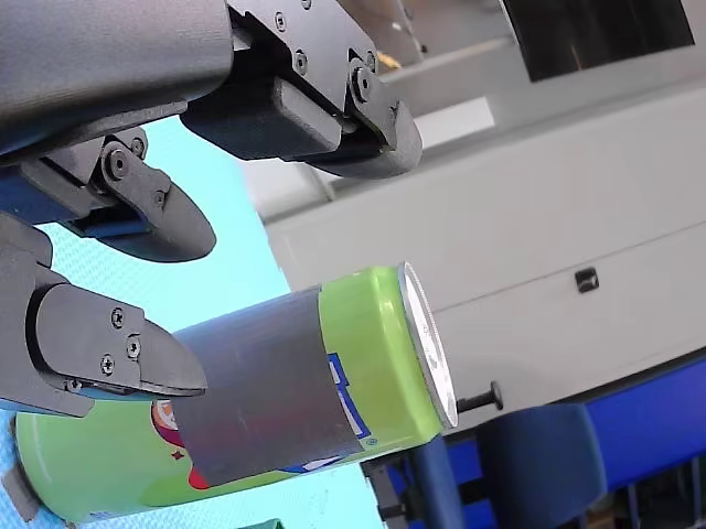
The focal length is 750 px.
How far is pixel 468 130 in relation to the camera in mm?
2568

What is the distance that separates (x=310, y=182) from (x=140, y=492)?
2406mm

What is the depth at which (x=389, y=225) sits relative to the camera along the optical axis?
99.71 inches

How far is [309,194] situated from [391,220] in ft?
0.986

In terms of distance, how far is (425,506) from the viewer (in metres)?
2.089

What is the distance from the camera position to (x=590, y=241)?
8.007 ft

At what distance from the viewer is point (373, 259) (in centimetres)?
256.7

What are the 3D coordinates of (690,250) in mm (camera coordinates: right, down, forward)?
(1442, -191, 2391)

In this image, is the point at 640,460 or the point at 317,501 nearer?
the point at 317,501

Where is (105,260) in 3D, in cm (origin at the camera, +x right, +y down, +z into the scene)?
(-9.5, -2.0, 35.4)

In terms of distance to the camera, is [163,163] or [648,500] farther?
[648,500]

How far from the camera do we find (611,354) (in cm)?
252.5

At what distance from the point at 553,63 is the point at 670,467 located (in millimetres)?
1650

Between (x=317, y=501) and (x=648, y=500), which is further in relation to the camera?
(x=648, y=500)

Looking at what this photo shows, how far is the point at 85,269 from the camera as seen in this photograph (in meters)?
0.330

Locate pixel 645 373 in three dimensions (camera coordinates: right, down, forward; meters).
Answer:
(1.306, 0.268, 2.526)

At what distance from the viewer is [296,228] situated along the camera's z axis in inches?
101.71

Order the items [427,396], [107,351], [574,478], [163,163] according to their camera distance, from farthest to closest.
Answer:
[574,478], [163,163], [427,396], [107,351]

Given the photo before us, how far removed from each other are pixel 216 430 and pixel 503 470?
230.9cm

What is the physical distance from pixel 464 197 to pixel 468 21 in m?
0.652

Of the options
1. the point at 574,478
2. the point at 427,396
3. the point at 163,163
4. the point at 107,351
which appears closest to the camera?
the point at 107,351

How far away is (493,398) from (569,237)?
0.640 meters

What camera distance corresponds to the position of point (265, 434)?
207 millimetres
